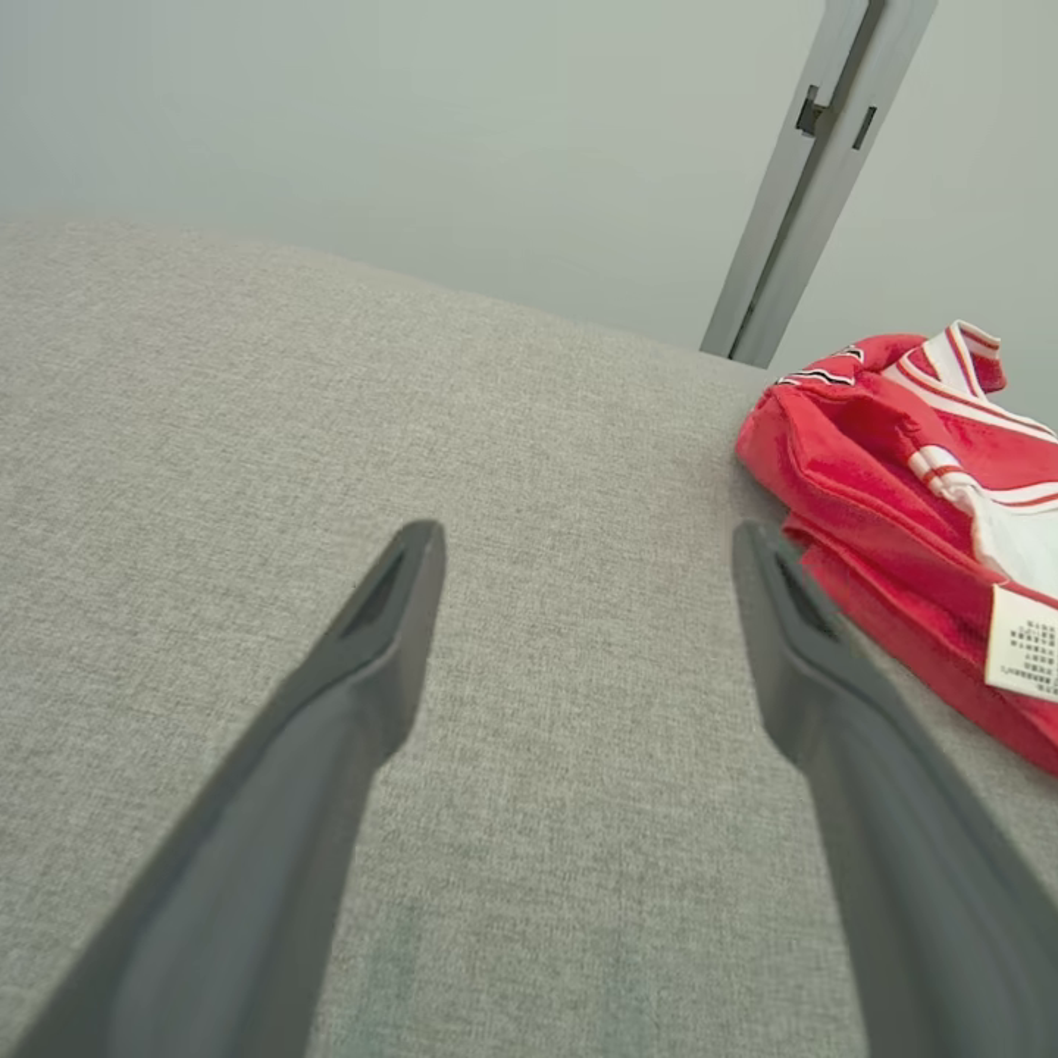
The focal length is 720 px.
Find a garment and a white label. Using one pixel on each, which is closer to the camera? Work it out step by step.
Garment: at (955, 526), depth ≈ 25.3 cm
White label: at (1033, 644), depth ≈ 21.3 cm
Comparison: 21.3 < 25.3
Closer: white label
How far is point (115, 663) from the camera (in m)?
0.182
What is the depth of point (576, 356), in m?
0.375
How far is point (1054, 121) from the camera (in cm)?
59.6
